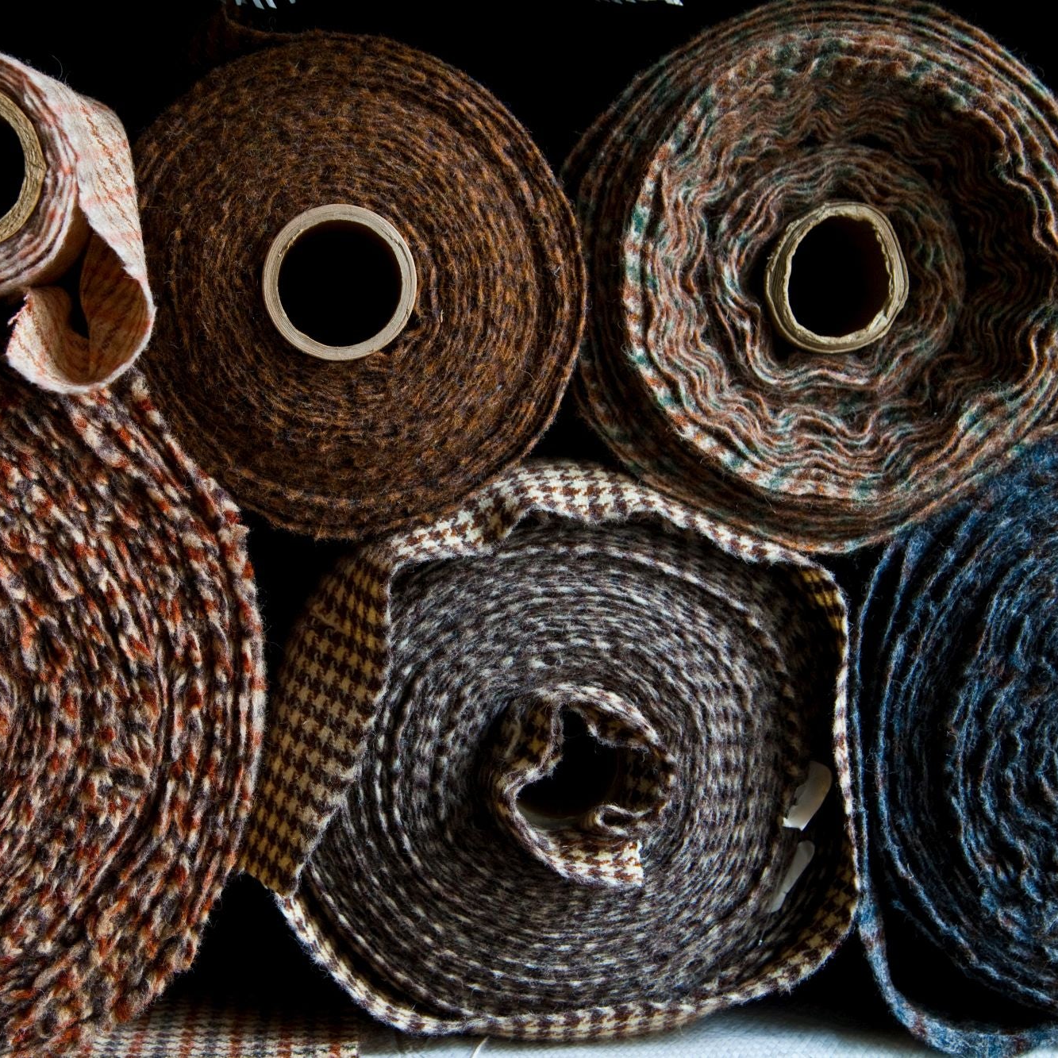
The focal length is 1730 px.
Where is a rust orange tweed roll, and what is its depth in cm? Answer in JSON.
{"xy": [455, 253], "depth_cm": 51.0}
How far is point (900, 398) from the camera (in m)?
0.548
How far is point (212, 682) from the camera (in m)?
0.497
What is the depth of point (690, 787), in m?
0.539
